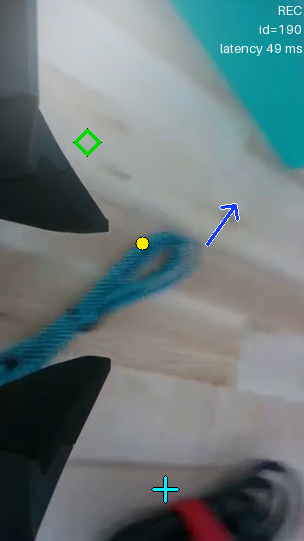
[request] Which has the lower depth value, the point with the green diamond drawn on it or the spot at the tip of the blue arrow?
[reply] The point with the green diamond drawn on it
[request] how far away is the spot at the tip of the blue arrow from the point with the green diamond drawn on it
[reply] 10.0 cm
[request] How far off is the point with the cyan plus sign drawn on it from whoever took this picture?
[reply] 15.2 cm
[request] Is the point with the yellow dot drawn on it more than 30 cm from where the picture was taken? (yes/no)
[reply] No
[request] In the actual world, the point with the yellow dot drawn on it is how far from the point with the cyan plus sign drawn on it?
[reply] 12.8 cm
